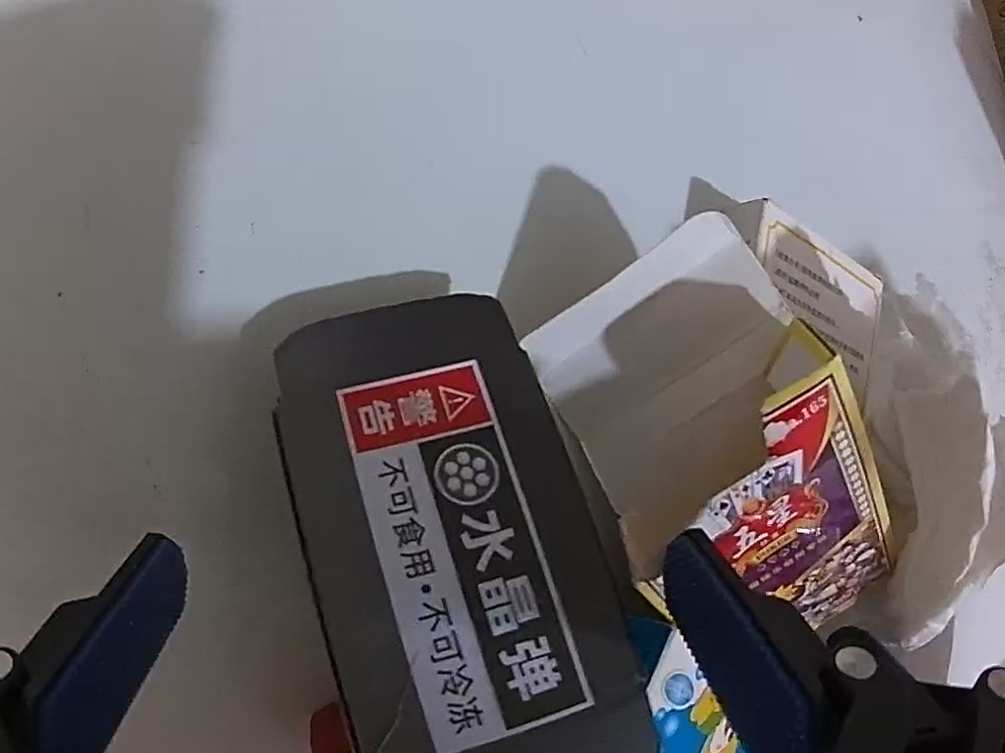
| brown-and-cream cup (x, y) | Not in frame. |
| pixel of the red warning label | <465, 563> |
